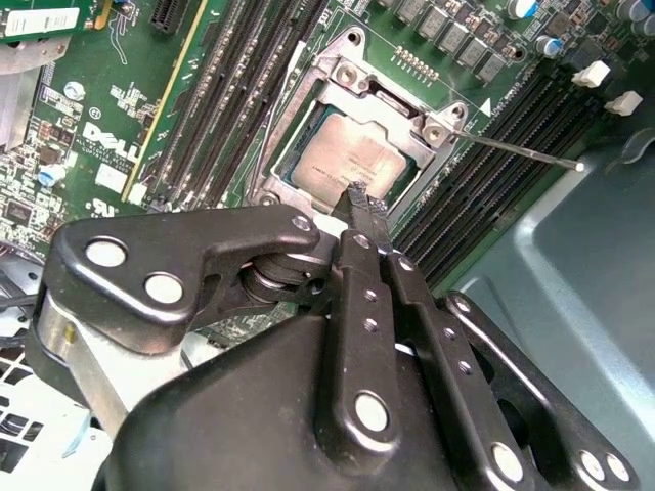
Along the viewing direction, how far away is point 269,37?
~6.5 in
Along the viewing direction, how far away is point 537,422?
~3.7 in
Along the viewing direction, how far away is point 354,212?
~5.7 in
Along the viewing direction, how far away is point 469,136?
~6.6 in
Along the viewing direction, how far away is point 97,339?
~2.6 in
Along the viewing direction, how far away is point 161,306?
~2.6 in
